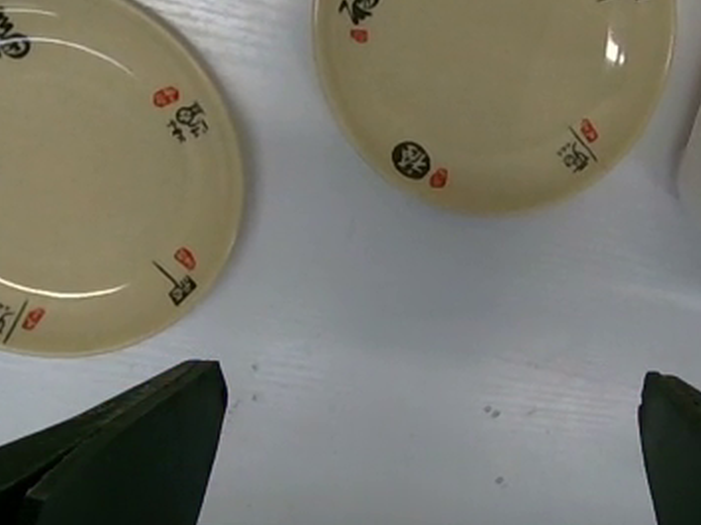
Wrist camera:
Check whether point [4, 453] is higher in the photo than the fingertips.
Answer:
No.
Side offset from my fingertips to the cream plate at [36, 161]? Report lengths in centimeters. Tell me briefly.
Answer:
Estimate: 16.5 cm to the left.
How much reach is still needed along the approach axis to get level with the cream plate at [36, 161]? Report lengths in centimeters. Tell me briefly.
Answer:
15.6 cm in the pointing direction.
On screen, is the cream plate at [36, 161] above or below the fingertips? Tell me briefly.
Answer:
In the image, the cream plate at [36, 161] is above the fingertips.
